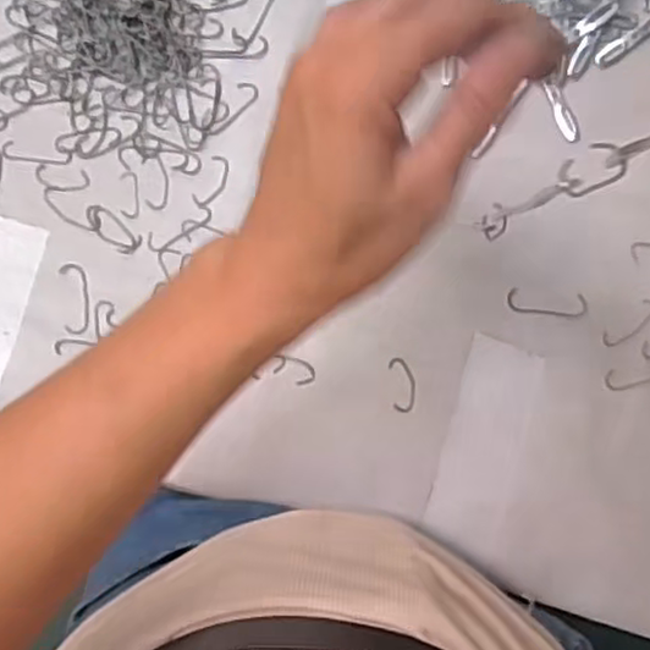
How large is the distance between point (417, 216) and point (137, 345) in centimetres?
10.2

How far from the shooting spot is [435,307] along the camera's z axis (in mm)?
481

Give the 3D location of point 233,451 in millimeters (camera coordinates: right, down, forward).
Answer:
(-53, 74, 477)

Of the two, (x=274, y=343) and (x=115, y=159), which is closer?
(x=274, y=343)

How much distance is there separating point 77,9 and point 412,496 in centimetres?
36.1

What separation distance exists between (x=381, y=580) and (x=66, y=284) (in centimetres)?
26.1

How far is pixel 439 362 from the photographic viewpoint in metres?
0.481

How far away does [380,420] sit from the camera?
0.479 m

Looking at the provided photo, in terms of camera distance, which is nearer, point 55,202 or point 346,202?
point 346,202

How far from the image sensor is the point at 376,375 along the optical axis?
481 mm

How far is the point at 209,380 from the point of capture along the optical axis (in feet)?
0.862

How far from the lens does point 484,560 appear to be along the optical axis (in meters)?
0.467

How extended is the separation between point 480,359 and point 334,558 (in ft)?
0.519

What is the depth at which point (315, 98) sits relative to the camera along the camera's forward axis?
0.769ft

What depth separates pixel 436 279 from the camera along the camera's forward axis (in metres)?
0.481

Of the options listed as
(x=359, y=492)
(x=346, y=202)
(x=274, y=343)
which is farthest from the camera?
(x=359, y=492)

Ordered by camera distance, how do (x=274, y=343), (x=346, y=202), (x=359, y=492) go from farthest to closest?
(x=359, y=492) > (x=274, y=343) > (x=346, y=202)

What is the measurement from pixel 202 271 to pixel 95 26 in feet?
0.984

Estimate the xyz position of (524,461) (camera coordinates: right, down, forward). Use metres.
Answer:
(0.120, 0.082, 0.474)

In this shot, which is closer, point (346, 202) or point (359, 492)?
point (346, 202)

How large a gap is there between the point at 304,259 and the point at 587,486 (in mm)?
300

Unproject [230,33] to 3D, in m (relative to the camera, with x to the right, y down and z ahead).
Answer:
(-0.058, -0.181, 0.500)

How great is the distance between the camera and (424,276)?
1.575 ft
